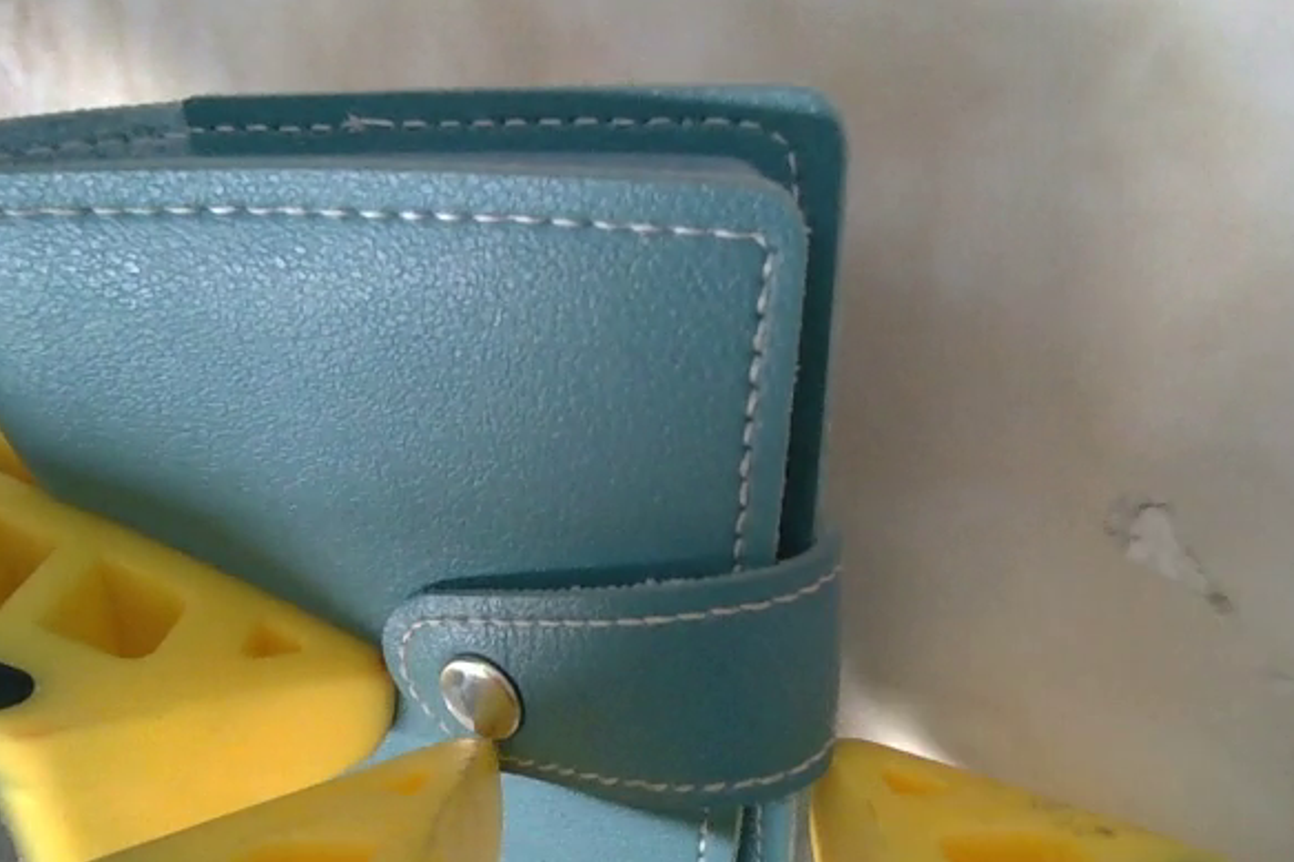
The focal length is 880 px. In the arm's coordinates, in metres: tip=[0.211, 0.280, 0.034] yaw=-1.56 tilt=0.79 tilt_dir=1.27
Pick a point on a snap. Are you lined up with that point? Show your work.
Snap: pixel (479, 696)
Going straight down, the gripper lands at: (657, 779)
Offset right in the picture ≈ -0.009 m
Offset up in the picture ≈ 0.013 m
Picture right, in the arm's axes = (cos(yaw), sin(yaw)) = (cos(-1.56), sin(-1.56)) = (0.011, -1.000)
Picture up, in the arm's axes = (-sin(yaw), cos(yaw)) = (1.000, 0.011)
Move = offset right * picture right + offset up * picture up = -0.009 * (0.011, -1.000) + 0.013 * (1.000, 0.011) = (0.013, 0.009) m
New position = tip + move = (0.211, 0.280) + (0.013, 0.009) = (0.224, 0.289) m
Distance to move = sqrt(0.013^2 + 0.009^2) = 0.016 m
Lined up (within 0.02 m)? 0.016 < 0.02, so yes
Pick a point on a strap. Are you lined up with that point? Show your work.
Strap: pixel (652, 674)
Going straight down, the gripper lands at: (657, 779)
Offset right in the picture ≈ 0.007 m
Offset up in the picture ≈ 0.018 m
Picture right, in the arm's axes = (cos(yaw), sin(yaw)) = (cos(-1.56), sin(-1.56)) = (0.011, -1.000)
Picture up, in the arm's axes = (-sin(yaw), cos(yaw)) = (1.000, 0.011)
Move = offset right * picture right + offset up * picture up = 0.007 * (0.011, -1.000) + 0.018 * (1.000, 0.011) = (0.018, -0.007) m
New position = tip + move = (0.211, 0.280) + (0.018, -0.007) = (0.229, 0.273) m
Distance to move = sqrt(0.018^2 + (-0.007)^2) = 0.019 m
Lined up (within 0.02 m)? 0.019 < 0.02, so yes
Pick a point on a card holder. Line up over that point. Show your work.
Card holder: pixel (386, 375)
Going straight down, the gripper lands at: (657, 779)
Offset right in the picture ≈ -0.012 m
Offset up in the picture ≈ 0.045 m
Picture right, in the arm's axes = (cos(yaw), sin(yaw)) = (cos(-1.56), sin(-1.56)) = (0.011, -1.000)
Picture up, in the arm's axes = (-sin(yaw), cos(yaw)) = (1.000, 0.011)
Move = offset right * picture right + offset up * picture up = -0.012 * (0.011, -1.000) + 0.045 * (1.000, 0.011) = (0.045, 0.012) m
New position = tip + move = (0.211, 0.280) + (0.045, 0.012) = (0.256, 0.292) m
Distance to move = sqrt(0.045^2 + 0.012^2) = 0.047 m
Lined up to begin with (within 0.02 m)? 0.047 >= 0.02, so no
